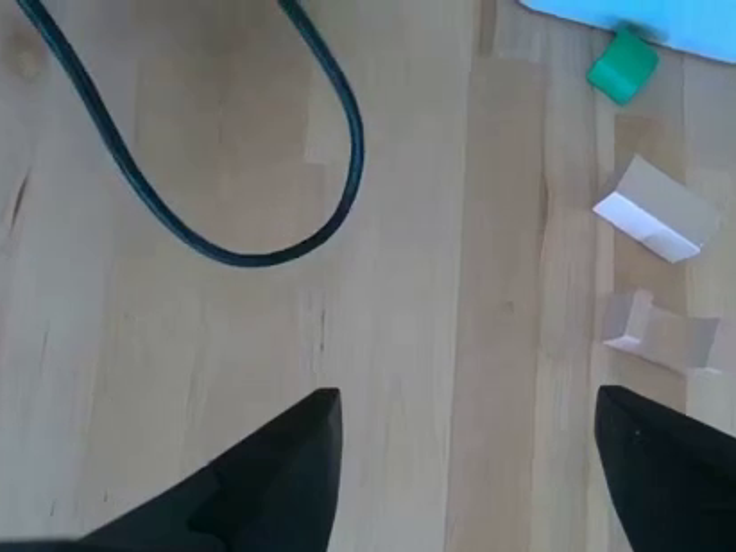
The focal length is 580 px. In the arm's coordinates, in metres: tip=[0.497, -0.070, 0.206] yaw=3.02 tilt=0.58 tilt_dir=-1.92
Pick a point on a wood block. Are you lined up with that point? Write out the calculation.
Wood block: pixel (650, 207)
Where the gripper would land: (373, 429)
Gap right in the picture ≈ 0.153 m
Gap up in the picture ≈ 0.123 m
Picture right, in the arm's axes = (cos(yaw), sin(yaw)) = (cos(3.02), sin(3.02)) = (-0.993, 0.121)
Picture up, in the arm's axes = (-sin(yaw), cos(yaw)) = (-0.121, -0.993)
Move = gap right · picture right + gap up · picture up = 0.153 · (-0.993, 0.121) + 0.123 · (-0.121, -0.993) = (-0.167, -0.104) m
Target = tip + move = (0.497, -0.070) + (-0.167, -0.104) = (0.330, -0.174) m
Length of the move = √((-0.167)² + (-0.104)²) = 0.197 m
Lined up (within 0.02 m)? 0.197 ≥ 0.02, so no
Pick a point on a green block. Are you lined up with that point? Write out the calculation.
Green block: pixel (622, 70)
Where the gripper would land: (373, 429)
Gap right in the picture ≈ 0.148 m
Gap up in the picture ≈ 0.216 m
Picture right, in the arm's axes = (cos(yaw), sin(yaw)) = (cos(3.02), sin(3.02)) = (-0.993, 0.121)
Picture up, in the arm's axes = (-sin(yaw), cos(yaw)) = (-0.121, -0.993)
Move = gap right · picture right + gap up · picture up = 0.148 · (-0.993, 0.121) + 0.216 · (-0.121, -0.993) = (-0.173, -0.197) m
Target = tip + move = (0.497, -0.070) + (-0.173, -0.197) = (0.324, -0.267) m
Length of the move = √((-0.173)² + (-0.197)²) = 0.262 m
Lined up (within 0.02 m)? 0.262 ≥ 0.02, so no
